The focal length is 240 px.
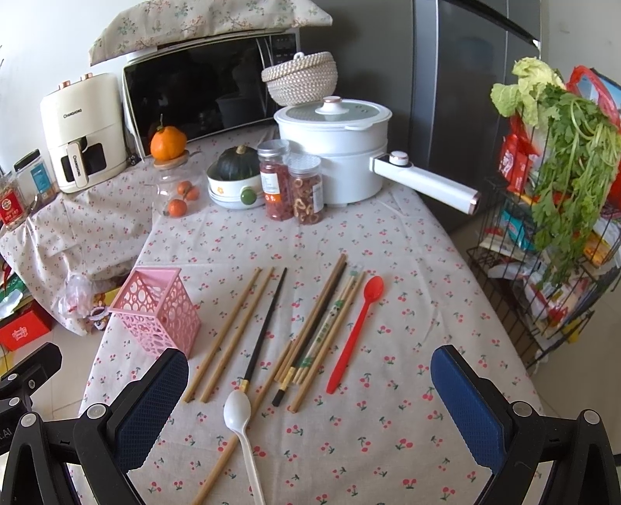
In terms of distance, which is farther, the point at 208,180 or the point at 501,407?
the point at 208,180

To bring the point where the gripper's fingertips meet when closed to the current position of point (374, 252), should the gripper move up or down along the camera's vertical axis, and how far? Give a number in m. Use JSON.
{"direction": "up", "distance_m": 0.052}

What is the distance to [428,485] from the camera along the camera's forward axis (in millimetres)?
201

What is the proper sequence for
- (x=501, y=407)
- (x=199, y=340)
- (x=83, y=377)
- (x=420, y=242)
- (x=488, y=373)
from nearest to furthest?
(x=501, y=407), (x=488, y=373), (x=199, y=340), (x=420, y=242), (x=83, y=377)

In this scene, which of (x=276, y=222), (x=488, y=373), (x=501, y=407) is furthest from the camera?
(x=276, y=222)

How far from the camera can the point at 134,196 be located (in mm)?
665

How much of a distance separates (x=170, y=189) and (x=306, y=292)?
396 mm

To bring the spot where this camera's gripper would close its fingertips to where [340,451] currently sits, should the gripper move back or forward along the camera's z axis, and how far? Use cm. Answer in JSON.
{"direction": "forward", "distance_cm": 11.7}

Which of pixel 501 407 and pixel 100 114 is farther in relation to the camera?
pixel 100 114

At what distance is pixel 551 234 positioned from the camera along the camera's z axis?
289 mm

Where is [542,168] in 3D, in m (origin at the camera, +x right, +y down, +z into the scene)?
(0.294, -0.118, 0.265)

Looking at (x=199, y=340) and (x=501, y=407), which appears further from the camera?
(x=199, y=340)

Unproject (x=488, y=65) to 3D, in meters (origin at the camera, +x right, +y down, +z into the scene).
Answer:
(0.536, -0.597, 0.598)

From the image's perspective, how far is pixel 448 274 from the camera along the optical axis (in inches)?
16.83

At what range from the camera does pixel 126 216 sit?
0.669 m

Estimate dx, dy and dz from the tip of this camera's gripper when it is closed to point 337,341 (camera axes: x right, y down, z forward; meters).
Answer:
(0.032, 0.065, 0.226)

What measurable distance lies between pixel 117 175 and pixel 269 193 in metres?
0.472

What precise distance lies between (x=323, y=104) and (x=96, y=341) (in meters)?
0.946

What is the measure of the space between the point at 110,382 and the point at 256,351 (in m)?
0.224

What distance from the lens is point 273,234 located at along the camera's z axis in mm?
532

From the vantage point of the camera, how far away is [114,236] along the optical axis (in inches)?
26.23

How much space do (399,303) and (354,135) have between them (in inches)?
11.69

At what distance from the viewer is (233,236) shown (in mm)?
531

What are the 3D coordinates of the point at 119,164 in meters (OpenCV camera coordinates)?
(-0.524, -0.263, 0.621)

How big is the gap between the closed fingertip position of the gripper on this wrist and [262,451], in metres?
0.209

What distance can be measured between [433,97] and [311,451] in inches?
28.73

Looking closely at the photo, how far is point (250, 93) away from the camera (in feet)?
2.157
